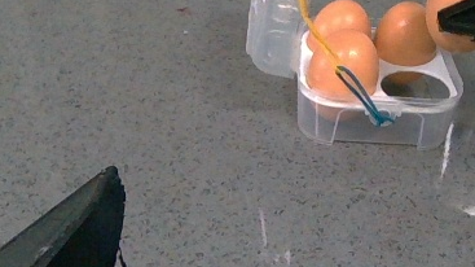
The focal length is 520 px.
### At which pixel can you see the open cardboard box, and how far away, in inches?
I don't see the open cardboard box anywhere in the frame.

### In this image, is the box seen at (392, 130) less than 20 inches from the tips of the fingers? Return a boolean.
True

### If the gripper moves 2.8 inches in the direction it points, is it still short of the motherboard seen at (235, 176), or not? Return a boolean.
I'd need a view that shows the motherboard, and this one doesn't.

